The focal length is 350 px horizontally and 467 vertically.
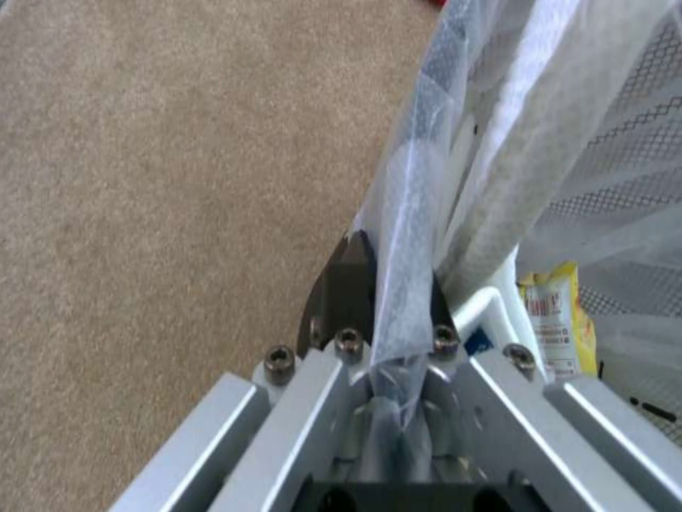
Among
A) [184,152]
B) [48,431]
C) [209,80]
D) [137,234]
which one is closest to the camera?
[48,431]

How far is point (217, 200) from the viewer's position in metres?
0.38

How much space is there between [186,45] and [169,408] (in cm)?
33.0

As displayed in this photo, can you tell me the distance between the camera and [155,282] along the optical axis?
0.34 metres

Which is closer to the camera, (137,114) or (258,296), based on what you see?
(258,296)

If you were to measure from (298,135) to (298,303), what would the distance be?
163mm

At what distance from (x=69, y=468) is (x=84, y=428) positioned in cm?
2.3

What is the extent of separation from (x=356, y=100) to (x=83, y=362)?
378mm

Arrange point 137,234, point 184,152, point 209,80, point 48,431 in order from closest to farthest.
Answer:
1. point 48,431
2. point 137,234
3. point 184,152
4. point 209,80

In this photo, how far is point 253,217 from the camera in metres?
0.39

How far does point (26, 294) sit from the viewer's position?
31.1 centimetres

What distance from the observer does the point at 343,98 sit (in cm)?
46.8

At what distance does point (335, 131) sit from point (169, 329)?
10.29 inches

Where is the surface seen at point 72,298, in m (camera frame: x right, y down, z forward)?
(-0.248, 0.029, 0.318)

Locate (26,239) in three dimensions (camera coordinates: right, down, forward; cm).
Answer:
(-29.9, -1.2, 32.6)

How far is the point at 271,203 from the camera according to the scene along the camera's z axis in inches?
15.57

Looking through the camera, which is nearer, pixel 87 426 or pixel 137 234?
pixel 87 426

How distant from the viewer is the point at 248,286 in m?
0.36

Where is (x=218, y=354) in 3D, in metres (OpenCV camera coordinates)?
(-0.118, 0.071, 0.333)

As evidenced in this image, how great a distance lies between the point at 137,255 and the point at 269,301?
13.4cm

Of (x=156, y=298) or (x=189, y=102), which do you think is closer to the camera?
(x=156, y=298)

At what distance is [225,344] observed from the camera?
1.105 feet

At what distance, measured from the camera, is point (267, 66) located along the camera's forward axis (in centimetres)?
45.6
